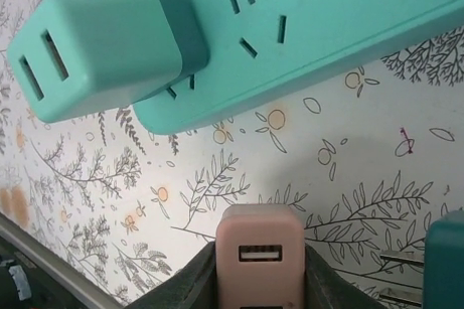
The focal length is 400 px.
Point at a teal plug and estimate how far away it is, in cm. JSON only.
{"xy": [93, 51], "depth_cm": 10.2}
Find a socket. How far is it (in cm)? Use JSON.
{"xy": [285, 26], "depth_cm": 11.2}
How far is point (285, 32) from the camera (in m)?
0.112
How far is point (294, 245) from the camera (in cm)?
11.4
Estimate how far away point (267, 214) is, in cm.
11.6
